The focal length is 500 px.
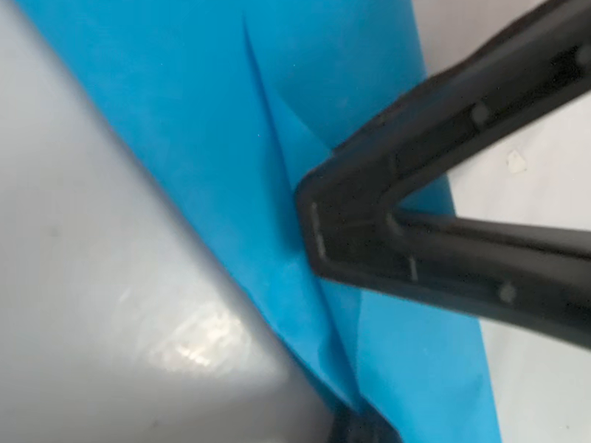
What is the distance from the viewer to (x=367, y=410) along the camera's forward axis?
94 mm

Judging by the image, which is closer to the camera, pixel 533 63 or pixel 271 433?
pixel 533 63

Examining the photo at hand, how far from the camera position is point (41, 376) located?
7.2cm

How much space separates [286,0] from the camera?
8.3 centimetres

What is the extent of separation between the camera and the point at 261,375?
92 millimetres

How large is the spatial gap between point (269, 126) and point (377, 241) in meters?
0.026

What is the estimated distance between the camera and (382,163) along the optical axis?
0.074 m

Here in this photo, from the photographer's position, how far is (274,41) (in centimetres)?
8.3

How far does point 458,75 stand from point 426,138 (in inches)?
0.40

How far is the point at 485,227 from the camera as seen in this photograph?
84mm

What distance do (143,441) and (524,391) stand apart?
0.370 feet

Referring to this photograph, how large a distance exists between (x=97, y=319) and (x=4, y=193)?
0.065ft

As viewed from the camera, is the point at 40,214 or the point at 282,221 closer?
the point at 40,214

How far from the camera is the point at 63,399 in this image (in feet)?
0.242

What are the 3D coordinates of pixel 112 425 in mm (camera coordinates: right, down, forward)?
(-25, 26, 78)

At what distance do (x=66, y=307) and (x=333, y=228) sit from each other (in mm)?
38

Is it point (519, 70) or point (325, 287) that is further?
point (325, 287)

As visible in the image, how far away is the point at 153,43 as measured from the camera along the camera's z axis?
0.235 feet

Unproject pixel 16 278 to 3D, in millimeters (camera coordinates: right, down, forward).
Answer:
(-34, 6, 68)

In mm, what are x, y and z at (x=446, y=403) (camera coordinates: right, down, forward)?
(36, 39, 119)

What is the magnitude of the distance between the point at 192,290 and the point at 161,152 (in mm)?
21
